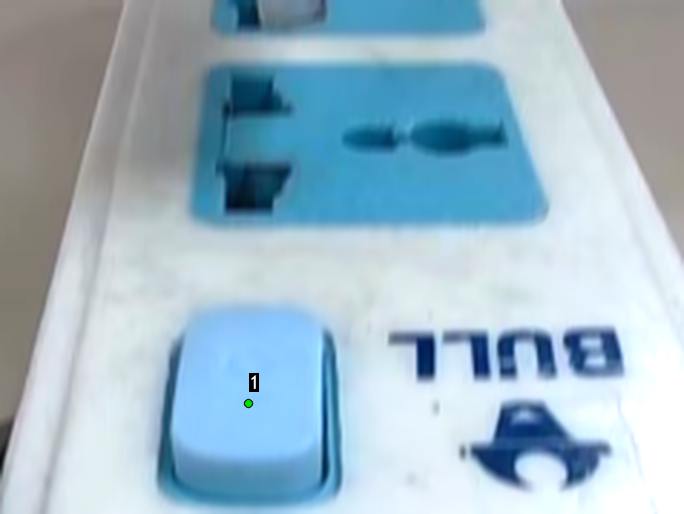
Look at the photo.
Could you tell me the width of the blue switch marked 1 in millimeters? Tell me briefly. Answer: About 12 millimeters.
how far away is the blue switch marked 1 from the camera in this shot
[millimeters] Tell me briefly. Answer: About 78 millimeters.
